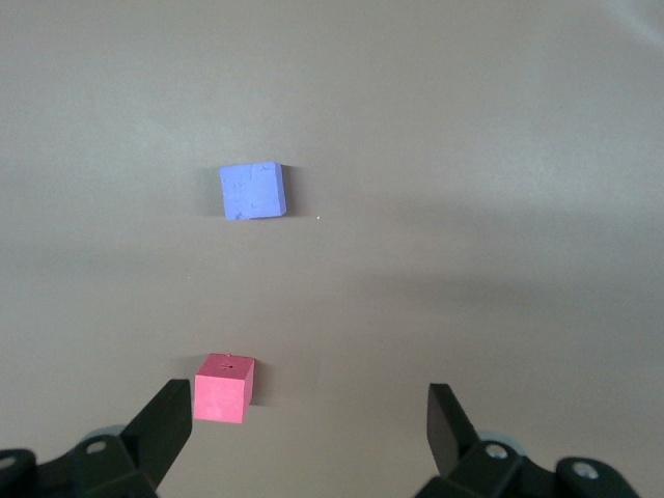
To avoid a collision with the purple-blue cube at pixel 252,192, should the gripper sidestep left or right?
right
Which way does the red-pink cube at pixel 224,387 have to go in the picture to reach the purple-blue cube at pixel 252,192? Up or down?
up
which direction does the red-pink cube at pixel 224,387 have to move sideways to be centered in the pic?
right
